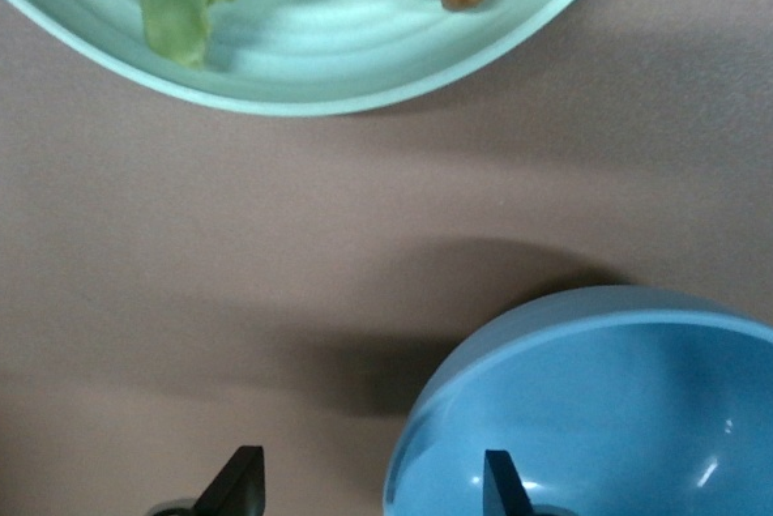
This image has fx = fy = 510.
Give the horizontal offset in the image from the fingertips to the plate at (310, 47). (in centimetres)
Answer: 1.5 cm left
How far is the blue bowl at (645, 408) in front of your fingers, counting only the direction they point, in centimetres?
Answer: 2.1 cm
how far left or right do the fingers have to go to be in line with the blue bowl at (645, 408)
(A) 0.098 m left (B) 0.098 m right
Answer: B
